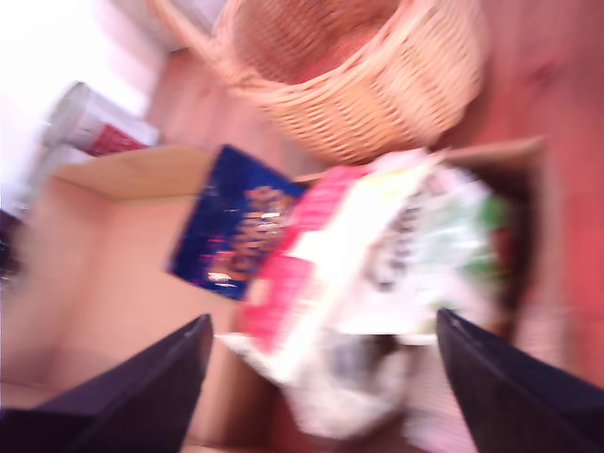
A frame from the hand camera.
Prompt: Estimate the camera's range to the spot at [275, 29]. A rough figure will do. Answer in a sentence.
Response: Along the camera's viewing axis, the spot at [275, 29] is 43 centimetres out.

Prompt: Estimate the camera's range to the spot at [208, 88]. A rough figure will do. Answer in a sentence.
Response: Along the camera's viewing axis, the spot at [208, 88] is 61 centimetres out.

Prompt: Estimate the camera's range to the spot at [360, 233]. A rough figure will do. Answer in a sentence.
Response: Along the camera's viewing axis, the spot at [360, 233] is 25 centimetres out.

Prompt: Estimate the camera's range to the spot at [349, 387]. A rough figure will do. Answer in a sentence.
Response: Along the camera's viewing axis, the spot at [349, 387] is 25 centimetres out.

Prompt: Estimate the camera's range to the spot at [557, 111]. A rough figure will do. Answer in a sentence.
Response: Along the camera's viewing axis, the spot at [557, 111] is 31 centimetres out.

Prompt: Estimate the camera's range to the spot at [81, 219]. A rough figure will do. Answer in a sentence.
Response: Along the camera's viewing axis, the spot at [81, 219] is 45 centimetres out.

